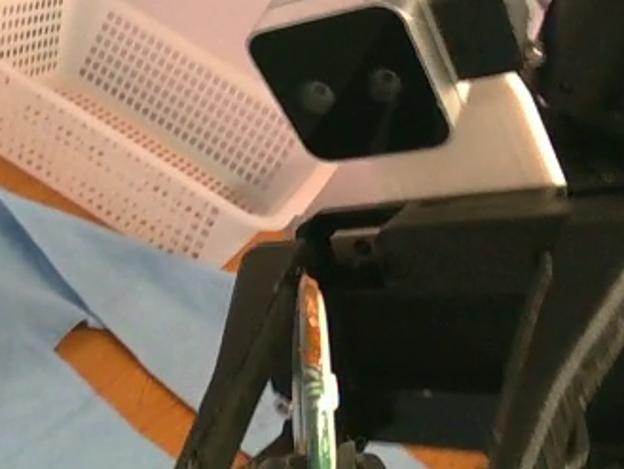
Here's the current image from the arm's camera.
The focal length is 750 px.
the point at x=446, y=234 z-depth	183 millimetres
depth at the point at x=183, y=112	814 millimetres
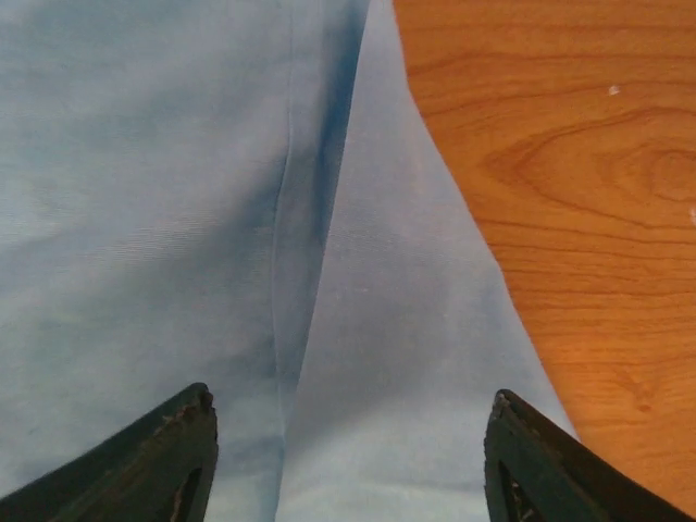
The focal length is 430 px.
the shirt at x=163, y=196 z-depth	96 millimetres
depth at the point at x=370, y=219	106 millimetres
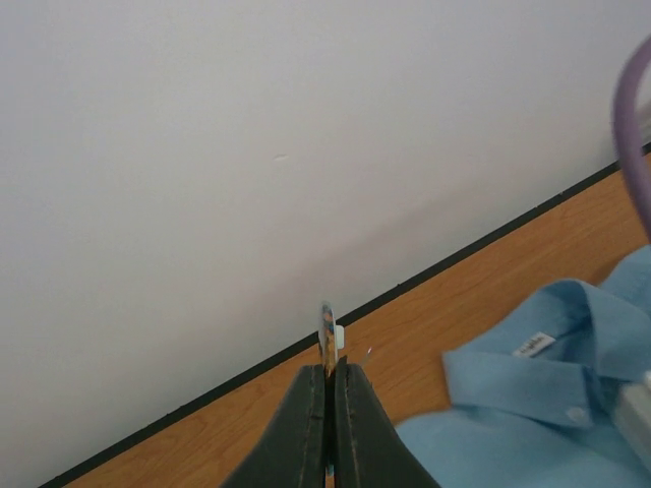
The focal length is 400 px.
the black frame strip at x=447, y=262 z-depth	498 millimetres
depth at the white back wall at x=255, y=153	339 millimetres
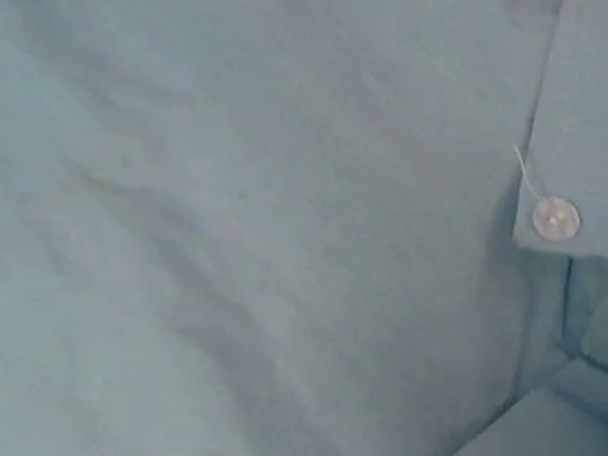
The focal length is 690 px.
the point at x=154, y=48 z-depth	207 millimetres
depth at the point at x=234, y=98	201 millimetres
